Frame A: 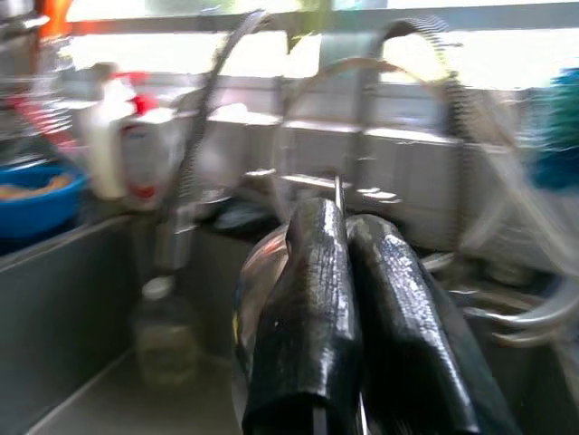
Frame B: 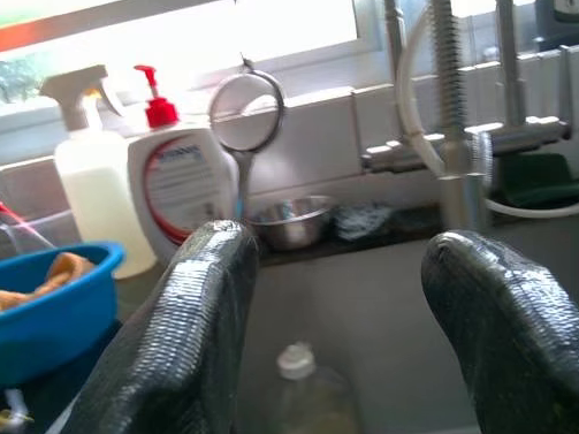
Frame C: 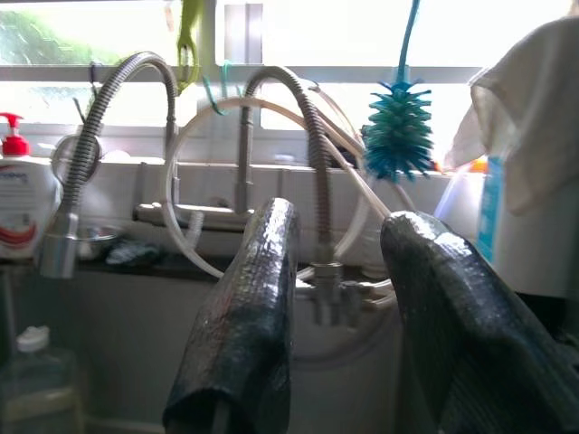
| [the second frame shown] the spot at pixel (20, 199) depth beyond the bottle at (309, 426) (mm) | 95 |
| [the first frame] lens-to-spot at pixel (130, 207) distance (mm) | 523 |
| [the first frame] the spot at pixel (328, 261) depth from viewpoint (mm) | 65 |
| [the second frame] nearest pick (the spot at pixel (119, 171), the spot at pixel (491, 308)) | spot at pixel (491, 308) |
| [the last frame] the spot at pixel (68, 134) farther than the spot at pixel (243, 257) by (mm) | 460 |
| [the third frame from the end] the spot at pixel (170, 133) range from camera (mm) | 497 |
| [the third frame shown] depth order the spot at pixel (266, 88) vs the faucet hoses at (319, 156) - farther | spot at pixel (266, 88) |
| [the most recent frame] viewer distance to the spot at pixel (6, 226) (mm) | 460 |
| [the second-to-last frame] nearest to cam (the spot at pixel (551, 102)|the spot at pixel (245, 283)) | spot at pixel (245, 283) |
